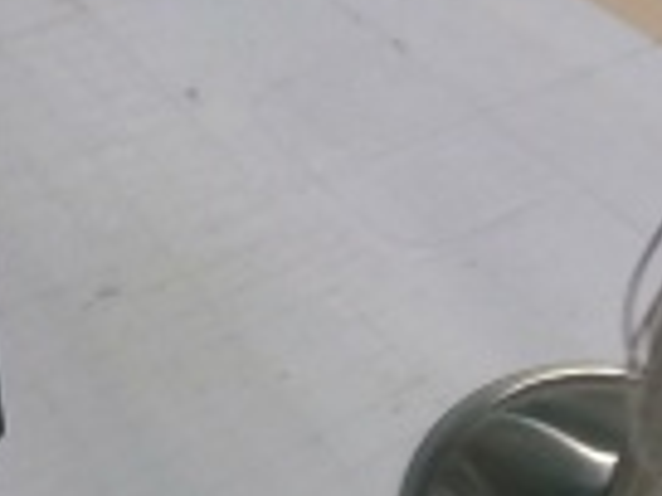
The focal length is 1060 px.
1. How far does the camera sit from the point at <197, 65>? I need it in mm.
The point at <197, 65> sits about 550 mm away.
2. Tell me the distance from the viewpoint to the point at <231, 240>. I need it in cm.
That's 44.5 cm.
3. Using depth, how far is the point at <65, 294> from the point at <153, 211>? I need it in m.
Straight line: 0.058 m.
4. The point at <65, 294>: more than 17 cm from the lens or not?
yes
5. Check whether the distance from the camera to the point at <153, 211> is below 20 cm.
no
